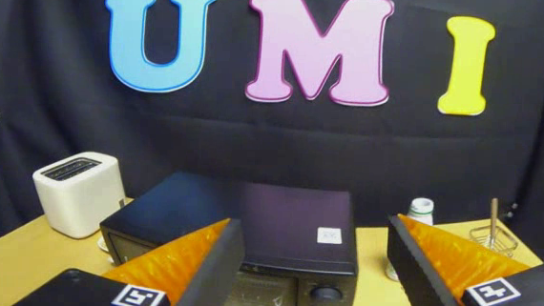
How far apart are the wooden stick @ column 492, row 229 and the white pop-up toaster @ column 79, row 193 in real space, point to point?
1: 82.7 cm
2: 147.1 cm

1

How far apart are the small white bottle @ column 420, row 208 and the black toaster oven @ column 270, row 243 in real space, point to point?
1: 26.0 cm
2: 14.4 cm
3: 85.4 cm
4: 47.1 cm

1

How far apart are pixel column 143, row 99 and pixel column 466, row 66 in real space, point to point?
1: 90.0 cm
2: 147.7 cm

1

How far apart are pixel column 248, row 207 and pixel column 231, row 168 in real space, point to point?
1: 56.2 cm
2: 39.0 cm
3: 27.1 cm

2

